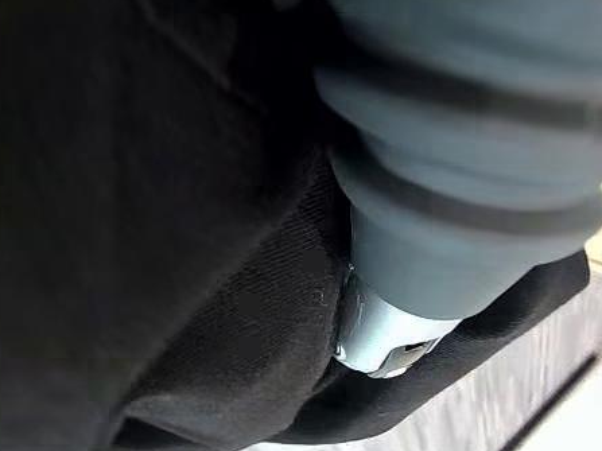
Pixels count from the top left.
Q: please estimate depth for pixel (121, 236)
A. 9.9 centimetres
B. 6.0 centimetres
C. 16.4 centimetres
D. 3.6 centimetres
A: B.
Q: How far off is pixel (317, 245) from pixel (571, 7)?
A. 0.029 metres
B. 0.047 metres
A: B.
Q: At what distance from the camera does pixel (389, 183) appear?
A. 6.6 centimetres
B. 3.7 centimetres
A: A.
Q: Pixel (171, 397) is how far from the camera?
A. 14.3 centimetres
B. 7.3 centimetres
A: B.
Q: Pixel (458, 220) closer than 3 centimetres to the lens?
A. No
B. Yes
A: A.
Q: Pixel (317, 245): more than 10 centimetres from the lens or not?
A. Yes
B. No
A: B.
